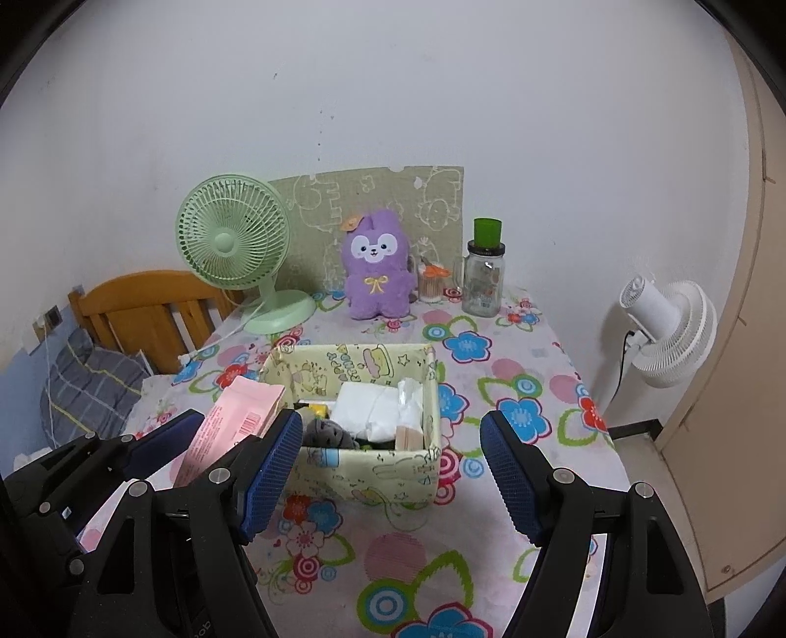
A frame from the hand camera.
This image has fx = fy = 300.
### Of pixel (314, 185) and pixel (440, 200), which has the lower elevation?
Pixel (440, 200).

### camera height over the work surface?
11.8 inches.

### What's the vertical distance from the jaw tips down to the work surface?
7.8 inches.

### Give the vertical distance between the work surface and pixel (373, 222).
6.5 inches.

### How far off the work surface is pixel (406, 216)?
6.7 inches.

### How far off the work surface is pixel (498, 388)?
0.0 inches.

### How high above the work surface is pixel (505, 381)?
0.0 inches.

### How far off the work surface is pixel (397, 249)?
4.7 inches.

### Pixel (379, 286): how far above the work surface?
2.6 inches.

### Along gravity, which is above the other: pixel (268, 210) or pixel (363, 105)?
Pixel (363, 105).

